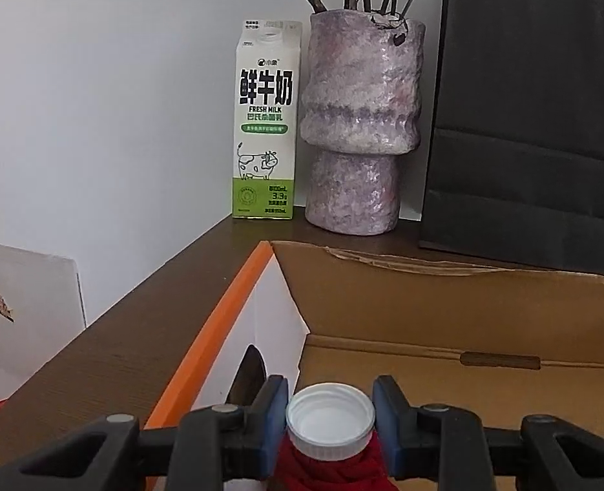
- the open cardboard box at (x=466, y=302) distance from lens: 11.6 in
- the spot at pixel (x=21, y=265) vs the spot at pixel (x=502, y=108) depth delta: 16.0 in
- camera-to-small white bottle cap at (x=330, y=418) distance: 5.1 in
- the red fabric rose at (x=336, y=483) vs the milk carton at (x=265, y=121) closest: the red fabric rose
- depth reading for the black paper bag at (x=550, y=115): 17.2 in
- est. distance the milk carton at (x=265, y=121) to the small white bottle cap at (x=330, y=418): 17.6 in
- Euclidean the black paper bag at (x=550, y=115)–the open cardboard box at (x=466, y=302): 10.5 in
